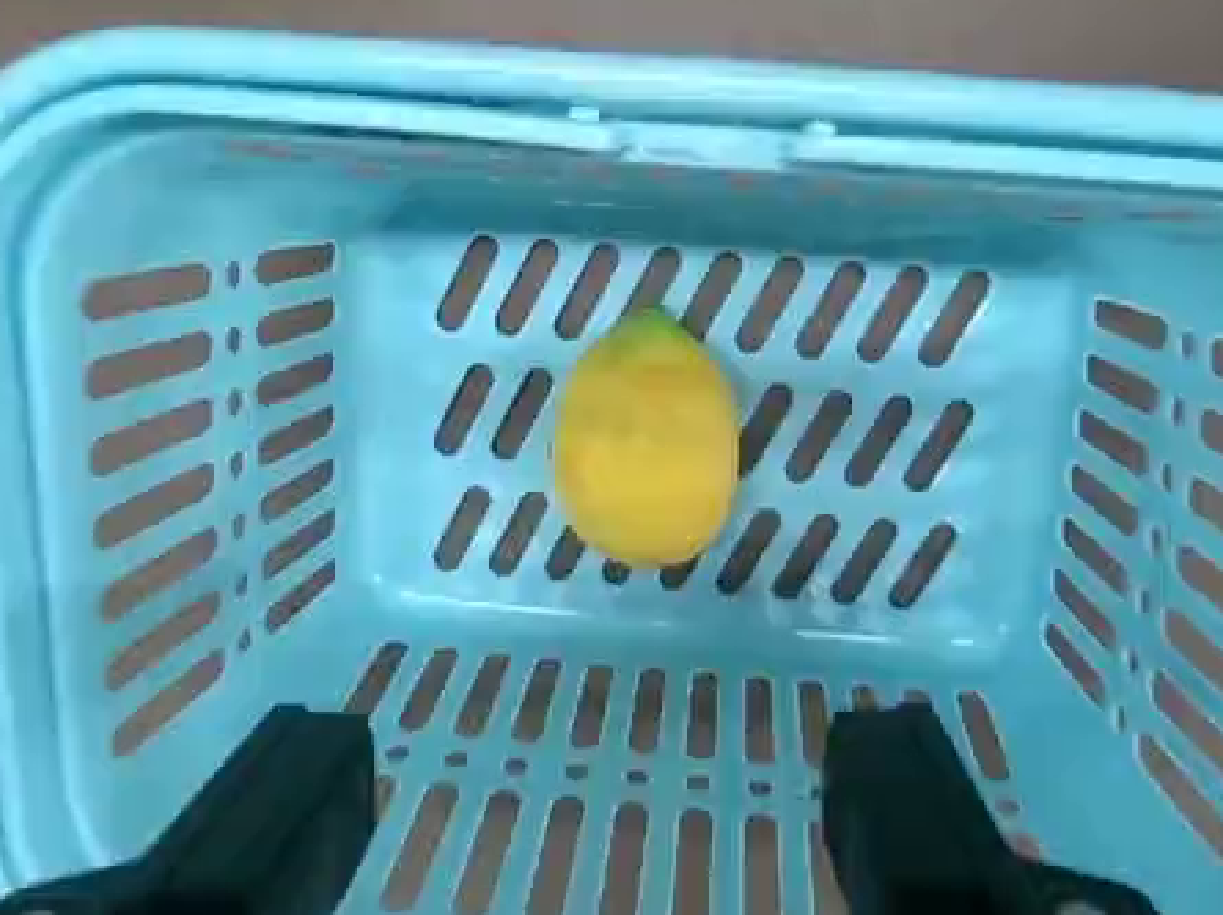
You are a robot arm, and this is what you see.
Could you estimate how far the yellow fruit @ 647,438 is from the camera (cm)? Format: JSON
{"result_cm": 33.7}
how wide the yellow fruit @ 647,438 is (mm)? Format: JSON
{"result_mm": 61}
